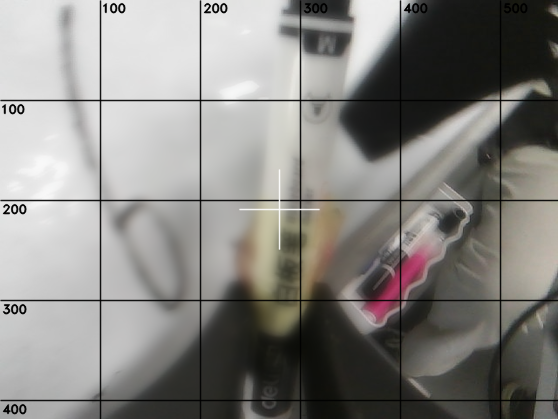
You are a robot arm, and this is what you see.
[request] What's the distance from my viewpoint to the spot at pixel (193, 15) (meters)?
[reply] Maybe 0.185 m.
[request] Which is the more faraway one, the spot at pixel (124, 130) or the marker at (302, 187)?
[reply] The spot at pixel (124, 130), by depth.
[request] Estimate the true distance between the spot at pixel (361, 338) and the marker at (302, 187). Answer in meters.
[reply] About 0.033 m.
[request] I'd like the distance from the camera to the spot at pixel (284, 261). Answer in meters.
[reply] 0.098 m.
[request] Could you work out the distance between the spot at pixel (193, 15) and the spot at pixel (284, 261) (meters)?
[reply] 0.131 m
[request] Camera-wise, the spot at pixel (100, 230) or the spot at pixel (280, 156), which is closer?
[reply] It looks like the spot at pixel (280, 156) is nearer.
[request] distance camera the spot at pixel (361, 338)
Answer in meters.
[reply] About 0.086 m.
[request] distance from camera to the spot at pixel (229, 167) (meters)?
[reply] The depth is 0.193 m.
